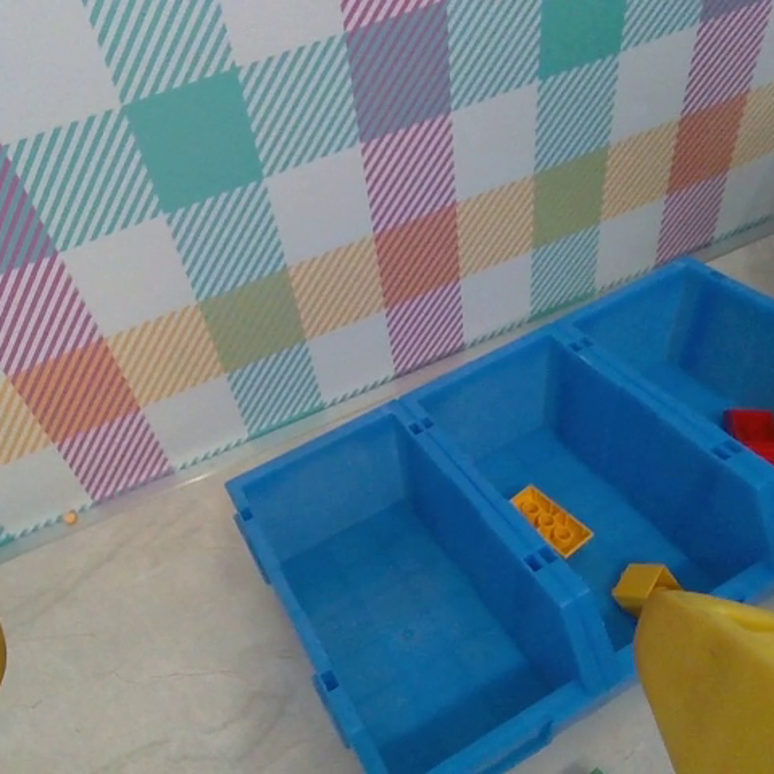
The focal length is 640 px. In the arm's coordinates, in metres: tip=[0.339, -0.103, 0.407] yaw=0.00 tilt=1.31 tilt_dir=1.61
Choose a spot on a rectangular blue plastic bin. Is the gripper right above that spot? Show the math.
Rectangular blue plastic bin: pixel (441, 624)
Where the gripper would land: below the image
Gap right in the image ≈ 0.032 m
Gap up in the image ≈ 0.196 m
Image right, in the arm's axes = (cos(yaw), sin(yaw)) = (cos(0.00), sin(0.00)) = (1.000, 0.000)
Image up, in the arm's axes = (-sin(yaw), cos(yaw)) = (0.000, 1.000)
Move = gap right × image right + gap up × image up = 0.032 × (1.000, 0.000) + 0.196 × (0.000, 1.000) = (0.032, 0.196) m
Target = tip + move = (0.339, -0.103) + (0.032, 0.196) = (0.371, 0.093) m
Distance to move = √(0.032² + 0.196²) = 0.199 m
Lined up (within 0.02 m)? 0.199 ≥ 0.02, so no
